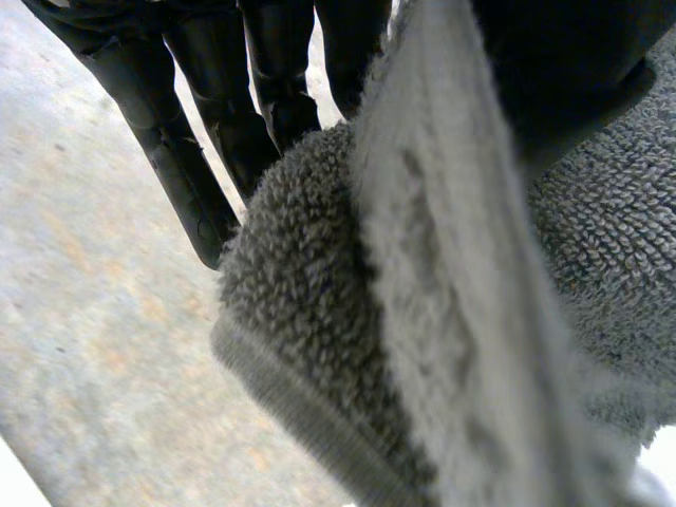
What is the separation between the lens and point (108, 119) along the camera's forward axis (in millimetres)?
681

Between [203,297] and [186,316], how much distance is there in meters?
0.039

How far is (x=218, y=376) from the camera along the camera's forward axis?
656mm

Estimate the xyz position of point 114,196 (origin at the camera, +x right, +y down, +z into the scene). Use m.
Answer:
(-0.364, -0.097, 0.668)

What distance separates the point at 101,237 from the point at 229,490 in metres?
0.445

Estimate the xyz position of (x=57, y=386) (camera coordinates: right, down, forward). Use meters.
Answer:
(-0.421, 0.193, 0.614)

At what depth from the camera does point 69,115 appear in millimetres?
675

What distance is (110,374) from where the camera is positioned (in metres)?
0.629

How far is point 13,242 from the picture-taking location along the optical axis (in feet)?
2.074

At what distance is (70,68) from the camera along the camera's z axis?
0.684 m

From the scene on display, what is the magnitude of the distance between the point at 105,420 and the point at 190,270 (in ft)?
0.840

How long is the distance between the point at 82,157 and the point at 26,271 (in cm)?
19.8

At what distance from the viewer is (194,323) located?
26.05 inches

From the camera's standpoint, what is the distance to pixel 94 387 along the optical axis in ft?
2.042

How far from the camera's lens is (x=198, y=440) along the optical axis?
63.7 cm

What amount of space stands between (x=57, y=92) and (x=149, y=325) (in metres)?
0.416

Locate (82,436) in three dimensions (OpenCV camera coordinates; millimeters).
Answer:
(-380, 267, 610)
